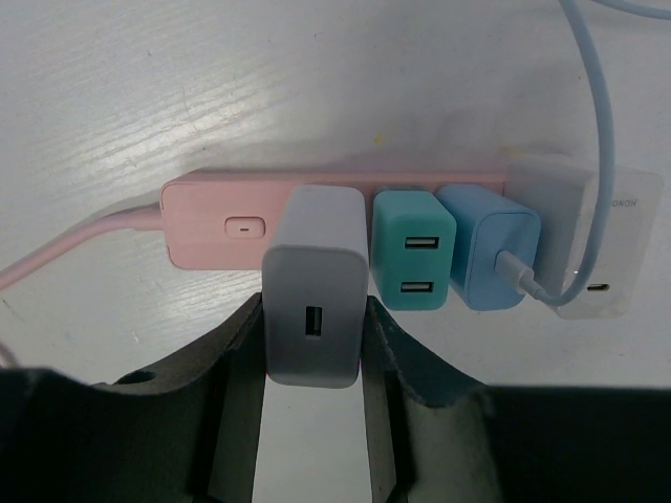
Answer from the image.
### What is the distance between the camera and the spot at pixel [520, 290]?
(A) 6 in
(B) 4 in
(A) 6 in

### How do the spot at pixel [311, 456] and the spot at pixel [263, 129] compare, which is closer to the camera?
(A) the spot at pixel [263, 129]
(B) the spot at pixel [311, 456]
(A) the spot at pixel [263, 129]

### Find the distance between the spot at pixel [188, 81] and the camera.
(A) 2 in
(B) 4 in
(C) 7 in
(C) 7 in

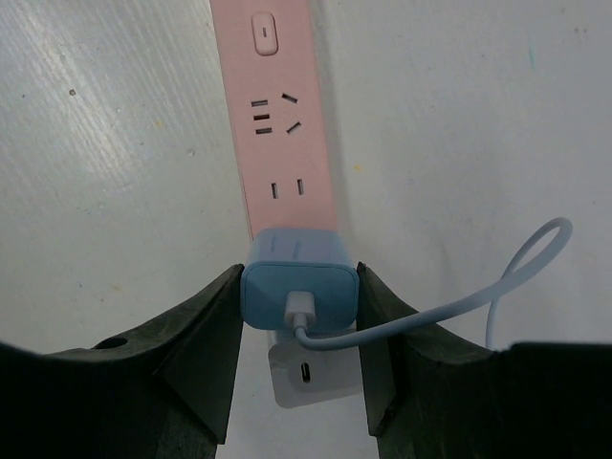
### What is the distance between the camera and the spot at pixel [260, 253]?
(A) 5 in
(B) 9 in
(A) 5 in

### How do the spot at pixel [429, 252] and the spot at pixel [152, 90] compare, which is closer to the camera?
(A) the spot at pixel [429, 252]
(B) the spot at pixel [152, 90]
(B) the spot at pixel [152, 90]

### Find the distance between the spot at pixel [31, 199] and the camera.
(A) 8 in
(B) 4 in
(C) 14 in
(A) 8 in

